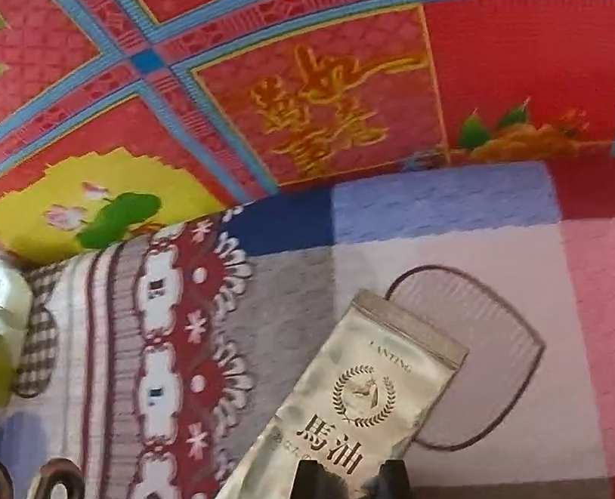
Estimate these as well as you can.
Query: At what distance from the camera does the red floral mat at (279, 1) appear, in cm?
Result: 11.4 cm.
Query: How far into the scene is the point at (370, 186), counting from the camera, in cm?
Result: 17.4 cm.
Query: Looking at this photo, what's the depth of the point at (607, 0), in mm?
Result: 100 mm.
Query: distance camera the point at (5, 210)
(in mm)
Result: 179 mm.
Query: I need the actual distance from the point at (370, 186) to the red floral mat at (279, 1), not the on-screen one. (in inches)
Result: 3.2 in.
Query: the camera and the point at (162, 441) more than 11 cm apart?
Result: Yes.
